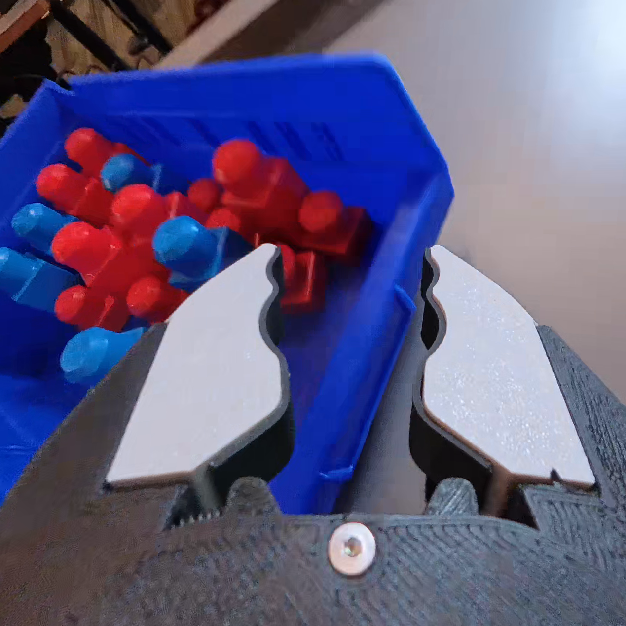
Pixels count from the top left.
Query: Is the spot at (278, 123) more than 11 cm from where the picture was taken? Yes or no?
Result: yes
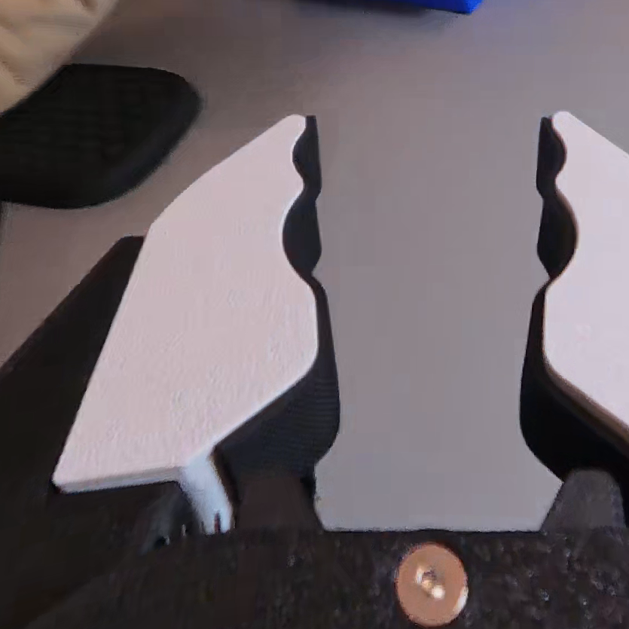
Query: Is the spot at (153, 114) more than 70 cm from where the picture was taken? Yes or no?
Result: no
